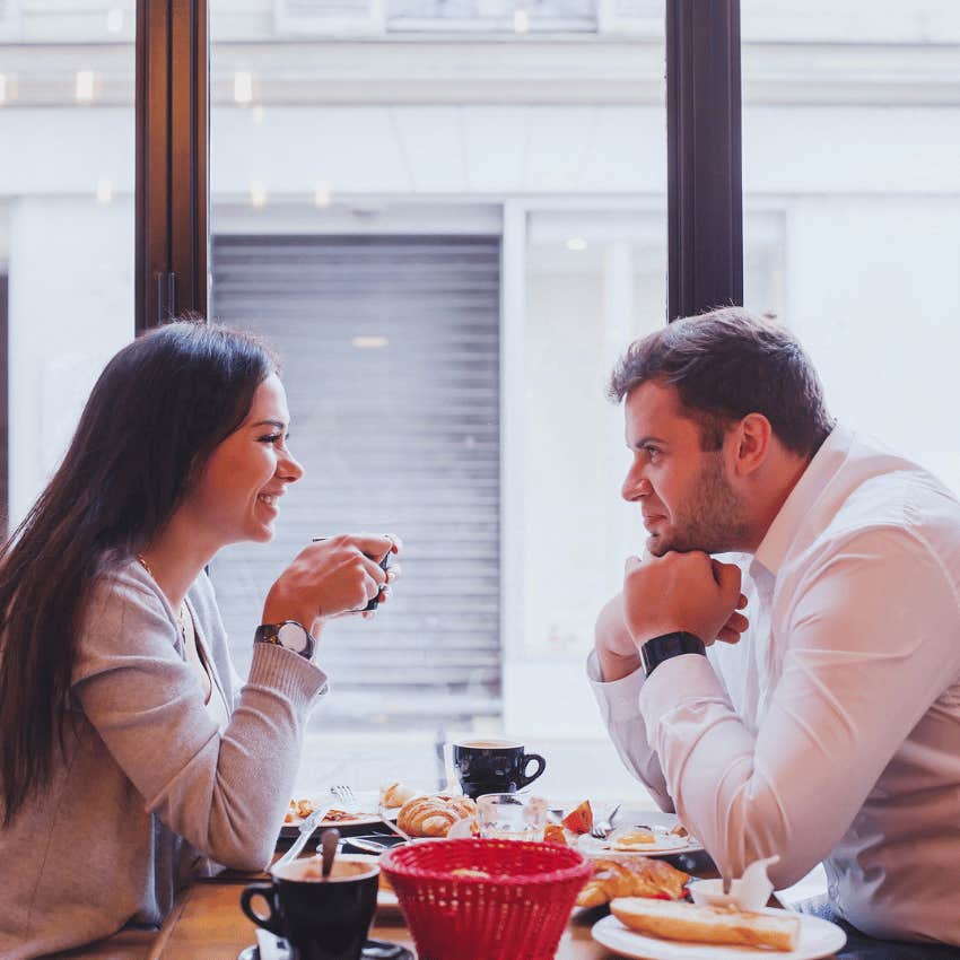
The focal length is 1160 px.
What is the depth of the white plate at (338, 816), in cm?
162.3
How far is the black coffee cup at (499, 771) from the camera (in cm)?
168.8
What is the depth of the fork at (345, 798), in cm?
179.1
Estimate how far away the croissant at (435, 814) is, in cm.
155.5
